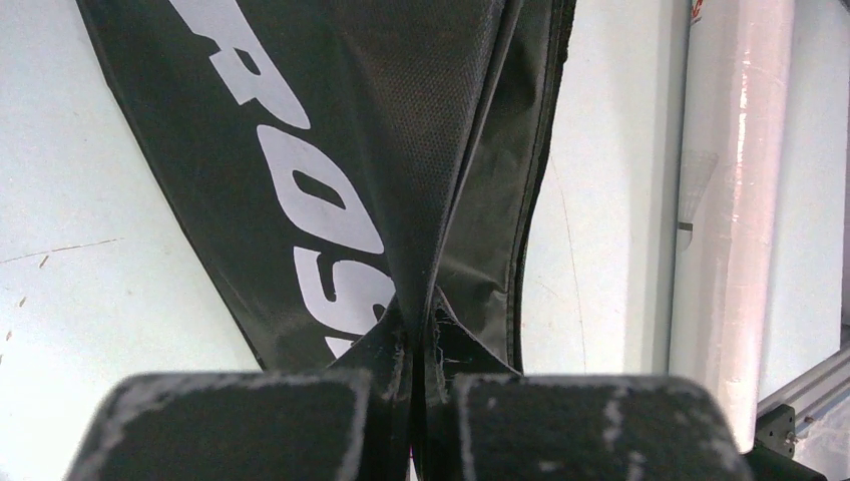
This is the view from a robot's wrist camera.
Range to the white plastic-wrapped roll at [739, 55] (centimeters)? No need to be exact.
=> 32
